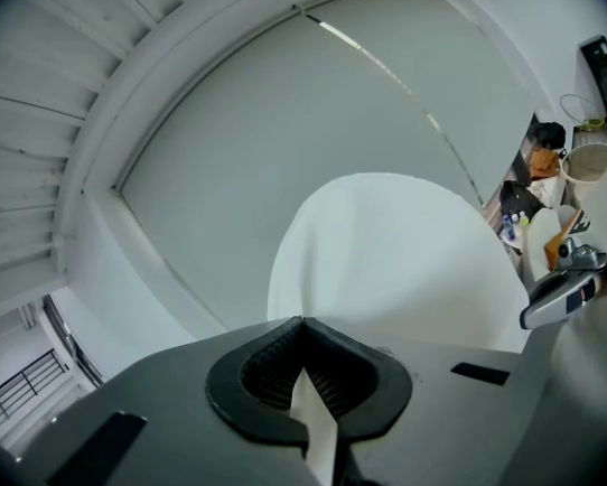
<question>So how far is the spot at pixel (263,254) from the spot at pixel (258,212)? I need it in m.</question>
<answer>I'd say 0.212 m.</answer>
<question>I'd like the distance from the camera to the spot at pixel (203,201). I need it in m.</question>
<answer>I'd say 0.771 m.</answer>
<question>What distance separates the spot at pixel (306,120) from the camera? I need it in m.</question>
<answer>The depth is 0.682 m.</answer>
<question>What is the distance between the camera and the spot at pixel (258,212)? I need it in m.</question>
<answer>About 0.780 m from the camera.</answer>
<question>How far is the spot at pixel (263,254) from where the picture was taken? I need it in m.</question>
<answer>I'd say 0.825 m.</answer>
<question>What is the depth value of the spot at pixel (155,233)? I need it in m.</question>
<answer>About 0.813 m.</answer>
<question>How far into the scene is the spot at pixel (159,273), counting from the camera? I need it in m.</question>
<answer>About 0.778 m.</answer>
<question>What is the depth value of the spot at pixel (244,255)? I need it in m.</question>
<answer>It's roughly 0.829 m from the lens.</answer>
